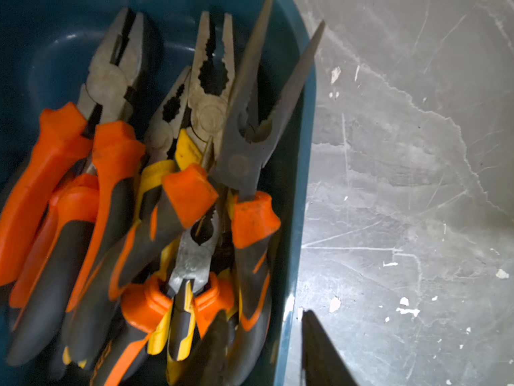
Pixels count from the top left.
> To tow the dark teal storage box at (17, 49) closer to the centre of the photo, which side of it should the rope be tied to, left or right?
right
> If the robot kept only the right half of the image, would the pliers at (95, 214) still be visible?
no
